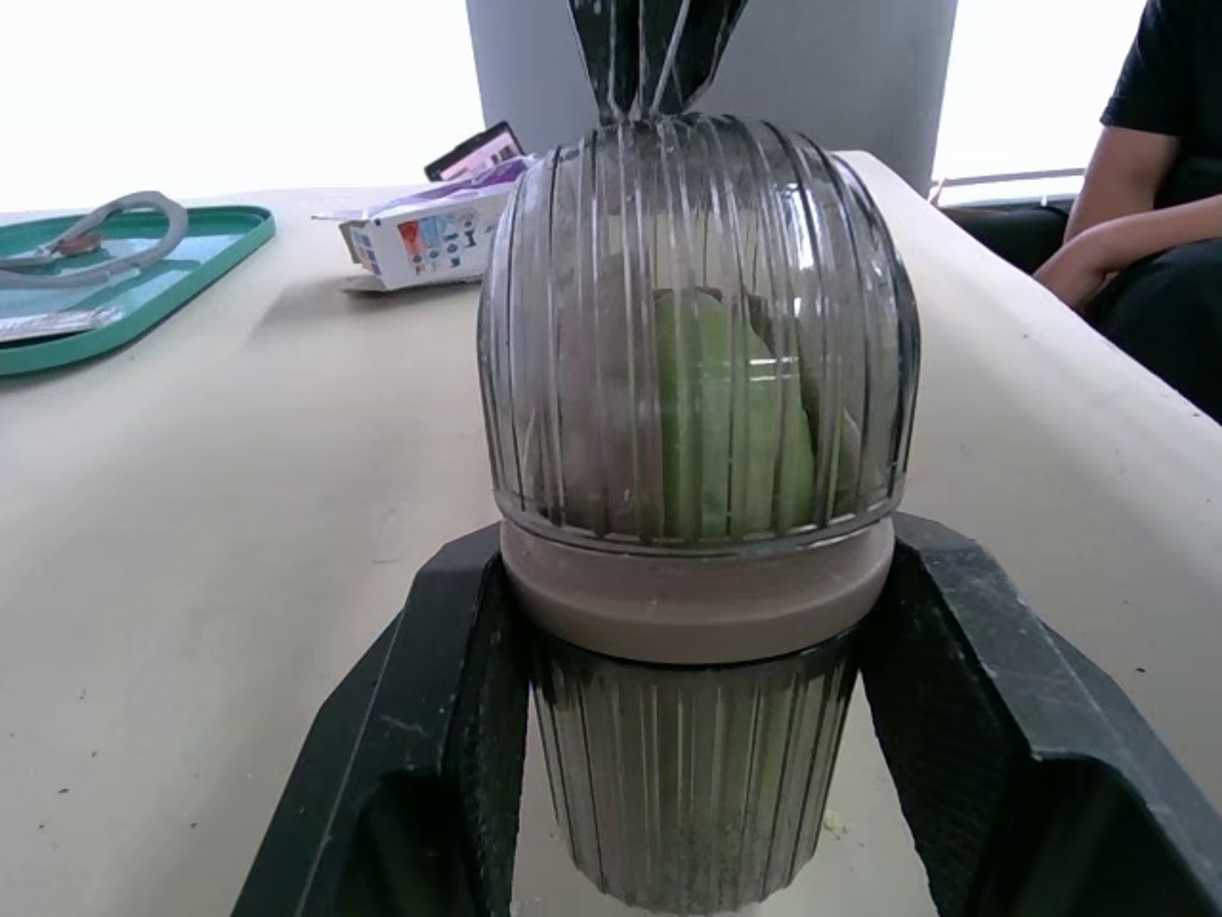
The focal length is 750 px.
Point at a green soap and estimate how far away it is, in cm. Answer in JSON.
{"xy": [736, 430], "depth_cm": 6.3}
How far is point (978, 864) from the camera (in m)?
0.06
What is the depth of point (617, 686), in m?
0.07
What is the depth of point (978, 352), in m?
0.27
